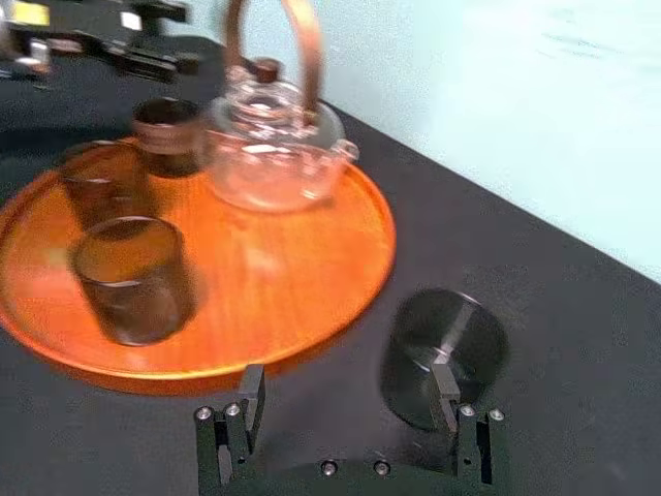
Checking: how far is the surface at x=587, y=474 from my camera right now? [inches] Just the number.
9.0

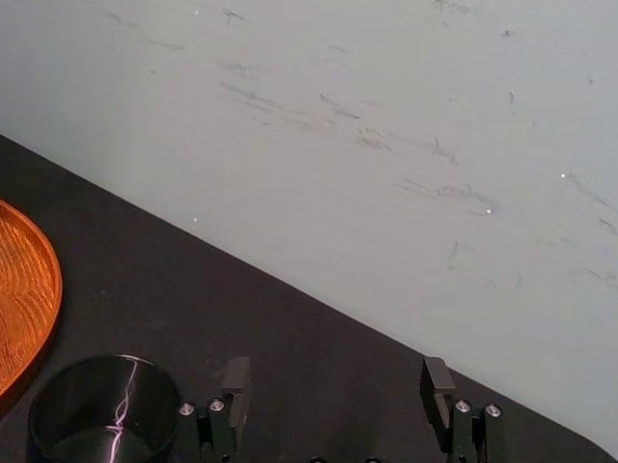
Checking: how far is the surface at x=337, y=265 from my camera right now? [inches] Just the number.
16.7

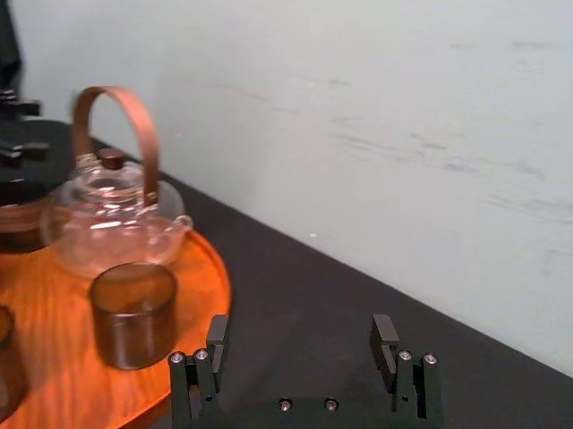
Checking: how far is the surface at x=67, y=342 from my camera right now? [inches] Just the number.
11.4

